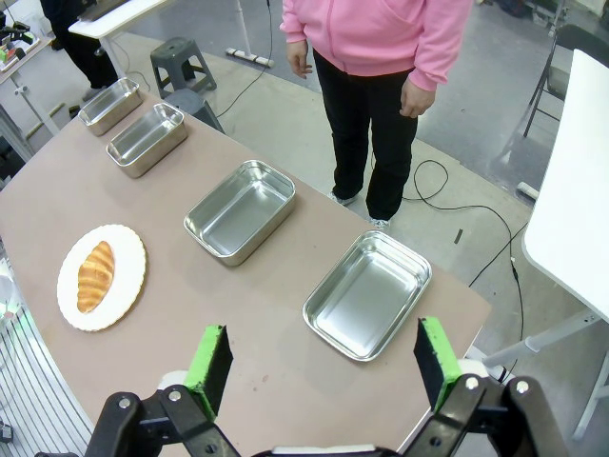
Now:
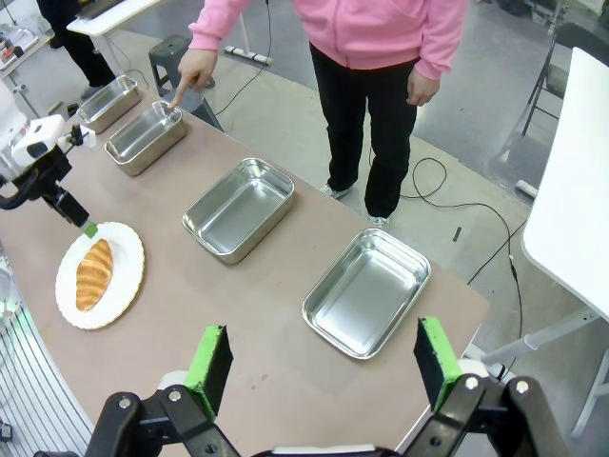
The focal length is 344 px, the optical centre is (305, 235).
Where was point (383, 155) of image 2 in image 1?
[384, 160]
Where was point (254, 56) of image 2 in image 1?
[255, 58]
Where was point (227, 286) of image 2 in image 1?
[229, 288]
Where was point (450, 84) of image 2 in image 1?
[452, 85]
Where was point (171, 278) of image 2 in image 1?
[173, 280]
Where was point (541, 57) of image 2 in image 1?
[542, 59]
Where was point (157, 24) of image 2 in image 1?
[158, 26]
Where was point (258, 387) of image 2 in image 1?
[259, 388]
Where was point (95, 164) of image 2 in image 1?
[97, 166]
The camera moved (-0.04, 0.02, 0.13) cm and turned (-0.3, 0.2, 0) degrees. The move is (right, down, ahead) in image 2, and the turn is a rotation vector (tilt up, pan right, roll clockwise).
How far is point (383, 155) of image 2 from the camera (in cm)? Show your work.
Same point in image 1: (384, 160)
Lens distortion: small
Corrected for the turn = (384, 160) rotated by (0.3, -0.2, 0) degrees = (383, 158)
Disparity in y = 158 - 155 = 3 px, too small to triangulate
Estimated depth: about 121.1 cm
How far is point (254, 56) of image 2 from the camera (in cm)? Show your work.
Same point in image 1: (255, 58)
Lens distortion: too large to triangulate
Estimated depth: about 245.0 cm
